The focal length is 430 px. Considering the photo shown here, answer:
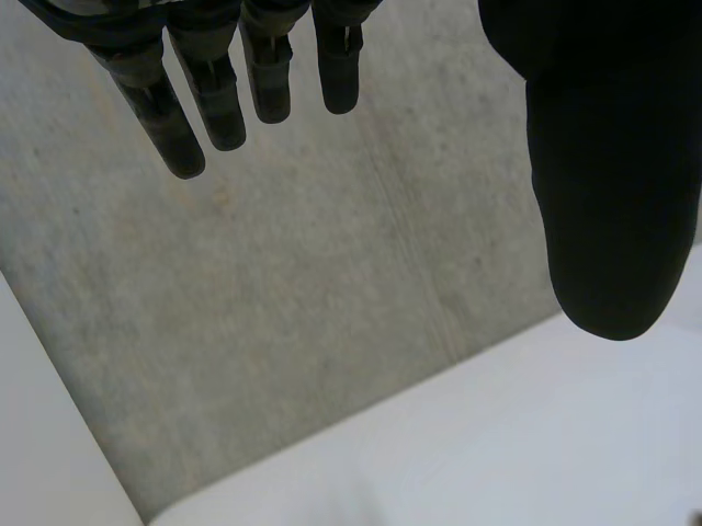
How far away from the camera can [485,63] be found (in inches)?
27.59

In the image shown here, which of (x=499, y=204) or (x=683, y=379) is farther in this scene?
(x=499, y=204)

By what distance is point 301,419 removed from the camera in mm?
704

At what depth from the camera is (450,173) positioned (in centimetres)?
71.0

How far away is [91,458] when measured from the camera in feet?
2.007

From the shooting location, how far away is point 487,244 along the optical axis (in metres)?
0.736

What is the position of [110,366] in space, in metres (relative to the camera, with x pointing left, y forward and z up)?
(0.363, 0.641, -0.150)

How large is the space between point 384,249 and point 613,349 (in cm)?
36.0

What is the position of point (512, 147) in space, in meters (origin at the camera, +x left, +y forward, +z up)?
(-0.272, 0.725, 0.202)

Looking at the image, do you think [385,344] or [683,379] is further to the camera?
[385,344]

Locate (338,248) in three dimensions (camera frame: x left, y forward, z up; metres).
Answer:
(0.022, 0.688, 0.030)

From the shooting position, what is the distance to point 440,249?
2.365ft

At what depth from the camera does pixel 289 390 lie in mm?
697

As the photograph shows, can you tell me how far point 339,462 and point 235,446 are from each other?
0.191 m

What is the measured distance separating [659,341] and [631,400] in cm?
13.4

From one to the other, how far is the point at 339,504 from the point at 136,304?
403 millimetres

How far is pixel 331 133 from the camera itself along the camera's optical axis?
667mm

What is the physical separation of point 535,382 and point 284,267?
403 mm

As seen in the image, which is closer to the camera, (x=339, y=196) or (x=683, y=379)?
(x=683, y=379)

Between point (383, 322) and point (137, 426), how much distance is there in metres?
0.416

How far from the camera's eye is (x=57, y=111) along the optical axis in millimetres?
592
